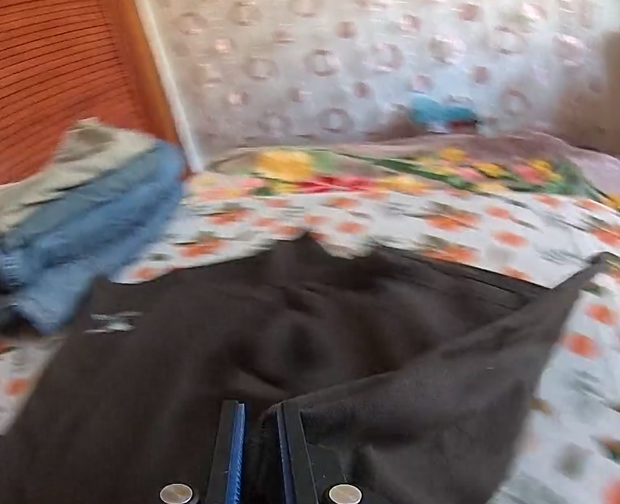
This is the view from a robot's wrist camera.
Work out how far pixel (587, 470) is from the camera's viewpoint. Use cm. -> 15 centimeters.
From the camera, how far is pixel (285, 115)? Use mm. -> 2129 millimeters.
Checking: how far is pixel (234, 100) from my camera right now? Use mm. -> 2144 millimeters.
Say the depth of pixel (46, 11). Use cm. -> 84 centimeters.
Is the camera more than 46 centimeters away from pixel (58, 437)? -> No.
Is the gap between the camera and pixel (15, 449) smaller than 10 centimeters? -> No.
